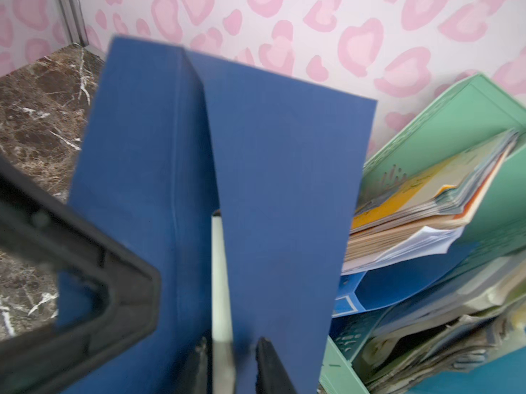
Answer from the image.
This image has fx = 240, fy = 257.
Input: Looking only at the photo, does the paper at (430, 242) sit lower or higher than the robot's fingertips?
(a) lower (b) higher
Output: (b)
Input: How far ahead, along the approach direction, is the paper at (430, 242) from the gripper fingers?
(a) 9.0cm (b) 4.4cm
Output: (a)
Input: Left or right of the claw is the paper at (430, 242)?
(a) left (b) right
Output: (b)
